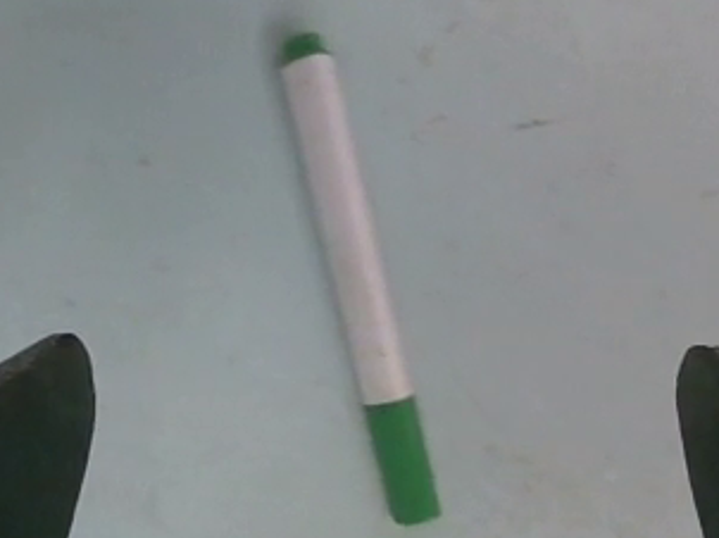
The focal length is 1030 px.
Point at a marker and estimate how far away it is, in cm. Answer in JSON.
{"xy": [305, 58], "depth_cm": 25.4}
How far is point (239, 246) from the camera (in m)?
0.25
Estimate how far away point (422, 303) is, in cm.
26.4
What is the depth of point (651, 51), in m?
0.30
